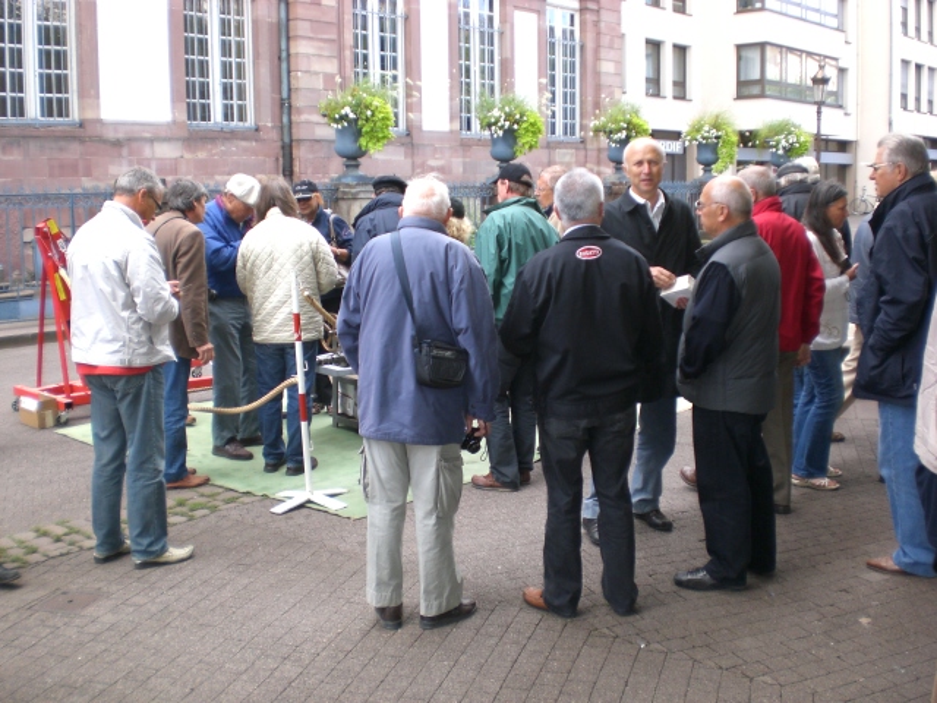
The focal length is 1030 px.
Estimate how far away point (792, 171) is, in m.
6.348
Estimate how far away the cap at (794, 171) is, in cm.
640.6
